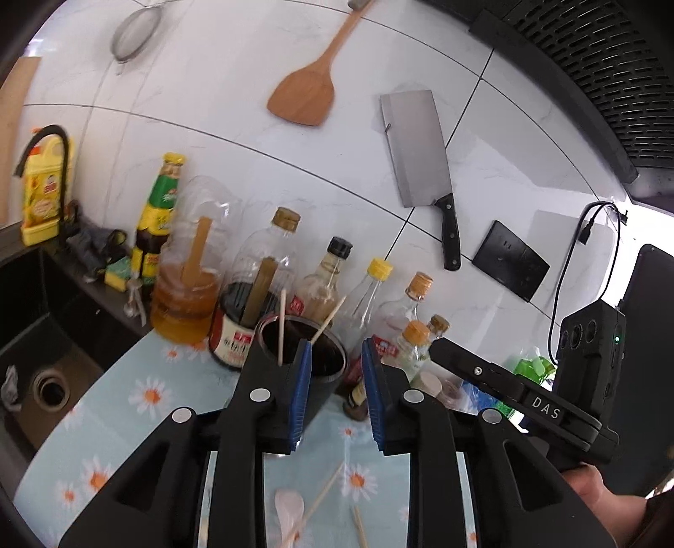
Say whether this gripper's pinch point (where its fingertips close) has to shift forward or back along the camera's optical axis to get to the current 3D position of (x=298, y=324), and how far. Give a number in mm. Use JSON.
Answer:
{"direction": "forward", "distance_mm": 178}

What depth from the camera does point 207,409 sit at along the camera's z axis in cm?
29.2

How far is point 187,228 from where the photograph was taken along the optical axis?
306 millimetres

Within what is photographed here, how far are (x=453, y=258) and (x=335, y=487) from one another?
15.06 inches

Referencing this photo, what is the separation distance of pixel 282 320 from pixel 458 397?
39.5 cm

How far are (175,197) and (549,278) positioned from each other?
0.72 m

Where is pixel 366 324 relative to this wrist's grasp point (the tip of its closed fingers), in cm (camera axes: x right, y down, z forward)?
(4.4, 3.0, 26.5)

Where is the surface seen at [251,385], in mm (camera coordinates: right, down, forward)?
(-89, 106, 244)

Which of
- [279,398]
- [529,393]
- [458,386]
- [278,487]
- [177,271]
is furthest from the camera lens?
[458,386]

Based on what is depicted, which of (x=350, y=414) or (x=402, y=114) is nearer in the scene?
(x=402, y=114)

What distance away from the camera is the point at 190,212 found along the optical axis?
29.6cm

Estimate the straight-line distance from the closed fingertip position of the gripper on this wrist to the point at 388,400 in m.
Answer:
0.05

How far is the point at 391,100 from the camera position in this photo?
0.31m

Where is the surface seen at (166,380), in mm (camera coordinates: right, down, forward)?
(-244, 139, 292)

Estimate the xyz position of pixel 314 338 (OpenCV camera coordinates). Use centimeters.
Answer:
(-2.8, 6.6, 29.8)

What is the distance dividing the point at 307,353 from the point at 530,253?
0.47 meters

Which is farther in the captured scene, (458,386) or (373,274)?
(458,386)

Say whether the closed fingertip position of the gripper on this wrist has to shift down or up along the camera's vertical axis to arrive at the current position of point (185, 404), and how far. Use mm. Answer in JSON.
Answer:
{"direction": "down", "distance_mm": 129}

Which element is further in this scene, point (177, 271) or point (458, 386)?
point (458, 386)

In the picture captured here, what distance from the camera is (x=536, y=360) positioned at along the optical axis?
442 mm

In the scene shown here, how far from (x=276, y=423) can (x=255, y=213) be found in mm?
380

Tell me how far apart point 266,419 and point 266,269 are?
0.843ft

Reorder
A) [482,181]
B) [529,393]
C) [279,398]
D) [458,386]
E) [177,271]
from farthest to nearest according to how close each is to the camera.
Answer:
[458,386]
[482,181]
[177,271]
[529,393]
[279,398]

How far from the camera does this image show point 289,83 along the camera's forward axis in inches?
12.10

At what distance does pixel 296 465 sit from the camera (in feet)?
0.92

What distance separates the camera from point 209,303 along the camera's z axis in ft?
1.21

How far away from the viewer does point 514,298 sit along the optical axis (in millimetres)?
425
